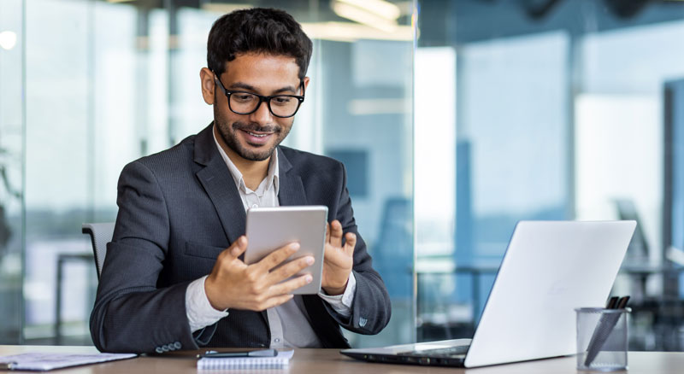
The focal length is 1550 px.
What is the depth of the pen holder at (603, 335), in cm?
247.7
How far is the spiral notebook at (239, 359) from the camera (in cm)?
249.3
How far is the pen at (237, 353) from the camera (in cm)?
254.4
